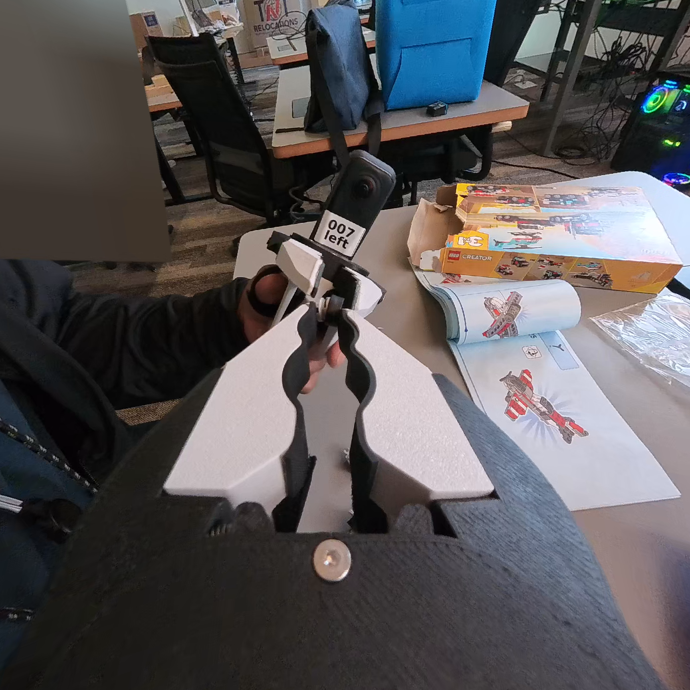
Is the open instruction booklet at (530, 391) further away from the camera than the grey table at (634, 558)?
yes
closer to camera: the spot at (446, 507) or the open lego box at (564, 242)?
the spot at (446, 507)
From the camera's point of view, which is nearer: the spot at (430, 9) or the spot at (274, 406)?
the spot at (274, 406)
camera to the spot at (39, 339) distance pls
24.2 centimeters
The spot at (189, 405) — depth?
8.1 centimeters
